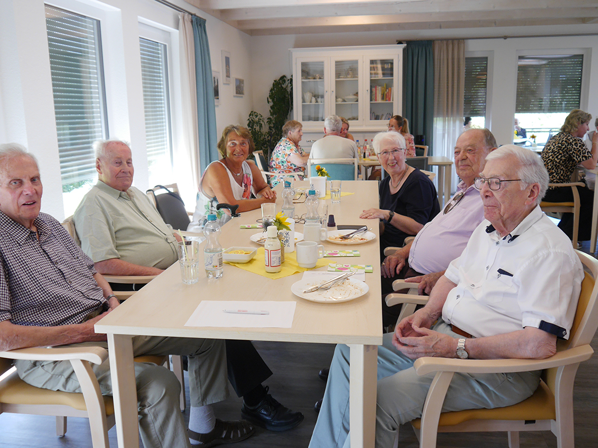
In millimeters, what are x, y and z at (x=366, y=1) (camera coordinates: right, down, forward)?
(782, -2582, 5605)

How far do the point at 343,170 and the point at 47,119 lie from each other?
280 centimetres

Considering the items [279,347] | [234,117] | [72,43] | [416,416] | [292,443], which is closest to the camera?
[416,416]

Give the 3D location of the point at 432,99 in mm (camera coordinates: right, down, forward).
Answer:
(2110, -1964, 7626)

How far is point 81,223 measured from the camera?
209 centimetres

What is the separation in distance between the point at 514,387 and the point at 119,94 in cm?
386

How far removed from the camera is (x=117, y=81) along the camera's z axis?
414 cm

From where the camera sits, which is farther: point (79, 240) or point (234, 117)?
point (234, 117)

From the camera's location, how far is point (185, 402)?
220cm

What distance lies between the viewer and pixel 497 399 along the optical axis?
1365mm

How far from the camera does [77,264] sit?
6.00ft

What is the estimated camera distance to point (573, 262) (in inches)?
52.4

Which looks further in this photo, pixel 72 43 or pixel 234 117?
pixel 234 117

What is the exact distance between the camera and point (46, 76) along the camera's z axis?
3145 millimetres

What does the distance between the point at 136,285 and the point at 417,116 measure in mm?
6379

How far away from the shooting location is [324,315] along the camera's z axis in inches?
53.2

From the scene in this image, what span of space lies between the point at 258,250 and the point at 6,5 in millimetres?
2249

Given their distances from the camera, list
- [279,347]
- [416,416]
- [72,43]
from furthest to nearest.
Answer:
[72,43]
[279,347]
[416,416]

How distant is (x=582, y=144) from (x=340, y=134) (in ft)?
9.39

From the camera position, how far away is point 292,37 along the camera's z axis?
781 cm

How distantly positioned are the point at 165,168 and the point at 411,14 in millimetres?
4081

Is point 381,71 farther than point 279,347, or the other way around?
point 381,71

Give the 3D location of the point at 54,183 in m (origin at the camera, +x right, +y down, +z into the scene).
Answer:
(-1.63, -0.27, 3.22)
